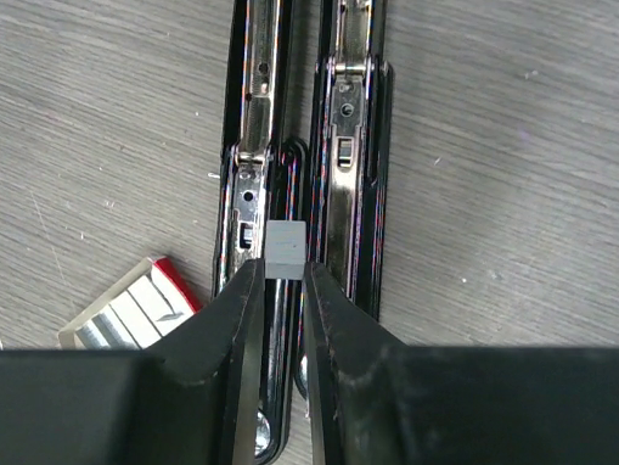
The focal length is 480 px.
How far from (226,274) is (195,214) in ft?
0.14

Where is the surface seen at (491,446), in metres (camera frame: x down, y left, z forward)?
(0.014, -0.012, 0.031)

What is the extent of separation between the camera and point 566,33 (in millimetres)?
181

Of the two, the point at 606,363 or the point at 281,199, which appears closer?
the point at 606,363

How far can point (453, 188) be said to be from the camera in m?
0.20

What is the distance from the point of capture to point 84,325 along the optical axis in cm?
23.4

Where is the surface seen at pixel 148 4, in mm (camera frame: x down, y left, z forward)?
(-103, 72, 207)

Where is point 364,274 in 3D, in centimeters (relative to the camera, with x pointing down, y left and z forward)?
(1.6, -2.1, 18.4)

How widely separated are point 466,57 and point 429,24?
2.0 cm

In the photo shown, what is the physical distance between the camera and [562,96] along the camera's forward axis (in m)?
0.19

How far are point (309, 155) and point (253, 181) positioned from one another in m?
0.03

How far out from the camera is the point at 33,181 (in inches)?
9.16

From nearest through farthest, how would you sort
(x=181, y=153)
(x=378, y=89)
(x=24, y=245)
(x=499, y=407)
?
(x=499, y=407), (x=378, y=89), (x=181, y=153), (x=24, y=245)

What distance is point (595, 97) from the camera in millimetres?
184

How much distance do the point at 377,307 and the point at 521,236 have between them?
65 mm

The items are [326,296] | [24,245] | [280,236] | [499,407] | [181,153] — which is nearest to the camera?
[499,407]

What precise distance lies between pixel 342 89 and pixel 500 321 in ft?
0.38

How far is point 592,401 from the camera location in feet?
0.11

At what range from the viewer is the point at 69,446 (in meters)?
0.03

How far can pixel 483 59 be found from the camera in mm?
188

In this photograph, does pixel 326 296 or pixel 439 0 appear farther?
pixel 439 0

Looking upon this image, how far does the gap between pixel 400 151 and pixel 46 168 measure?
0.17m

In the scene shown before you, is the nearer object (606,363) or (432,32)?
(606,363)
